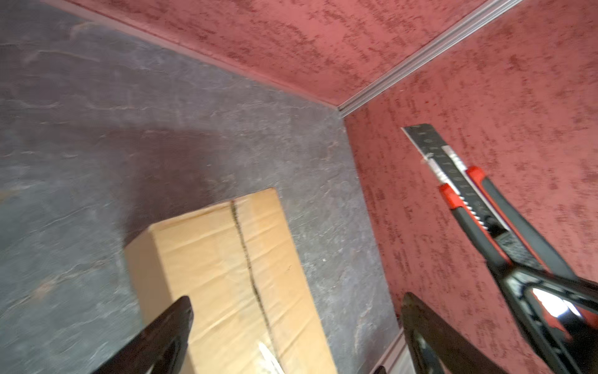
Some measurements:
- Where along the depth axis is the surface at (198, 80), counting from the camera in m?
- 0.41 m from the camera.
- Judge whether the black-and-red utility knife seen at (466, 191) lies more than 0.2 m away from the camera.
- No
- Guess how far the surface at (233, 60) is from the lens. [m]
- Looks like 0.49 m.
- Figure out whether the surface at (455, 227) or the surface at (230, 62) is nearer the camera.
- The surface at (230, 62), it seems.
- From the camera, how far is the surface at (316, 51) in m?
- Around 0.52 m.
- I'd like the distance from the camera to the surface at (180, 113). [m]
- The camera is 0.37 m from the surface at (180, 113).
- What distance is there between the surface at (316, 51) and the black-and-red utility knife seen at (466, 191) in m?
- Estimated: 0.49 m.
